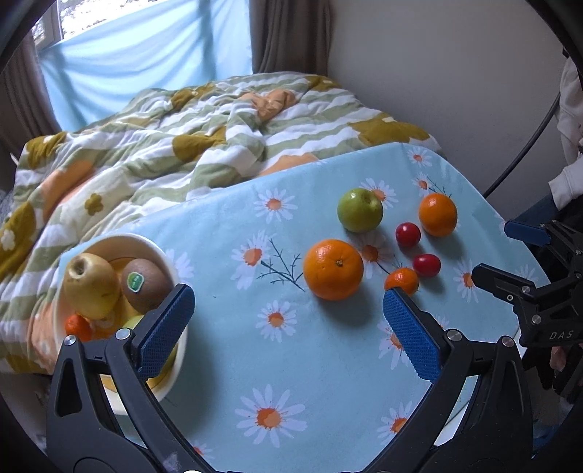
Could you estimate how far the bowl is from the camera (millimetres)? A rough figure will do.
Answer:
The bowl has a depth from the camera of 208 mm.
Could you estimate how far the kiwi at (146,286) is from the camera (millimetres)? A rough figure will do.
Answer:
The kiwi at (146,286) has a depth from the camera of 170 mm.
Could you estimate how far the tangerine at (332,265) is from the camera (millimetres)? A rough figure will do.
Answer:
The tangerine at (332,265) has a depth from the camera of 190 mm.
